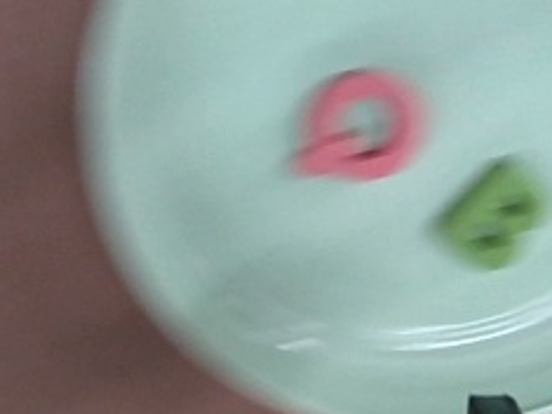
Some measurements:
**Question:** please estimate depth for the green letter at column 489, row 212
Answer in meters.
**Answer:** ~0.270 meters

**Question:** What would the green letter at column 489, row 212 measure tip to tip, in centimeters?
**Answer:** ~3.1 centimeters

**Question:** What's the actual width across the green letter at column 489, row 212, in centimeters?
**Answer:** ~2.2 centimeters

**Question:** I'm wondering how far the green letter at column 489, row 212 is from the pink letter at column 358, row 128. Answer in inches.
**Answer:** ~1.9 inches

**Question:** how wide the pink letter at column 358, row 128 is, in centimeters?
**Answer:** ~3.3 centimeters

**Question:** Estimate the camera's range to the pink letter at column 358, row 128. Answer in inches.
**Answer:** ~10.3 inches

